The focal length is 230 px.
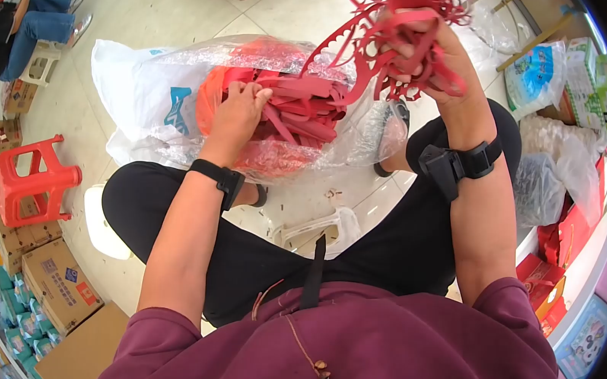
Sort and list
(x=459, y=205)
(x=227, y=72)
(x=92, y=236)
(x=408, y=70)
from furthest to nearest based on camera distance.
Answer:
(x=92, y=236) → (x=227, y=72) → (x=459, y=205) → (x=408, y=70)

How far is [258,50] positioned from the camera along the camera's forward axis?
0.327 metres

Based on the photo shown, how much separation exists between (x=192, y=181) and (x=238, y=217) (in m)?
0.489

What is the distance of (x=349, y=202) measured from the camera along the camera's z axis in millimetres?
767

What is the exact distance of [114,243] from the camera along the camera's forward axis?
0.529 metres

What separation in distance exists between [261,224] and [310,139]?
410 millimetres

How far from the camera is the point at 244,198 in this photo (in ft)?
2.190

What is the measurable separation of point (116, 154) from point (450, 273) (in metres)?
0.676

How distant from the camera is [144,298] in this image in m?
0.210

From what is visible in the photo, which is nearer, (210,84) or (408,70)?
(408,70)

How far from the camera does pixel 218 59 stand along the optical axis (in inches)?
12.27

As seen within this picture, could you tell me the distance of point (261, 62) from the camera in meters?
0.318

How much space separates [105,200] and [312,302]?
37.9 centimetres

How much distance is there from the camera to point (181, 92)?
526 millimetres

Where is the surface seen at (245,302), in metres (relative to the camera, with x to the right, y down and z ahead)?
(-0.099, 0.202, 0.373)

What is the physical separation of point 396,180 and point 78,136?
4.777 feet

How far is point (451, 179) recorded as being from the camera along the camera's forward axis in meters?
0.239

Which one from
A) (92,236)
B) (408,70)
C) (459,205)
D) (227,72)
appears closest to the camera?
(408,70)

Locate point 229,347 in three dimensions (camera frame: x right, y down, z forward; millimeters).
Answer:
(-68, 154, 182)

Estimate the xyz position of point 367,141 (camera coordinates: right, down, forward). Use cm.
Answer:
(10.3, -7.5, 35.6)

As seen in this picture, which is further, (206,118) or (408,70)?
(206,118)

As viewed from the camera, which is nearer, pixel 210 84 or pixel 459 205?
pixel 459 205

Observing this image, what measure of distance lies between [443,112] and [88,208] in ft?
3.013
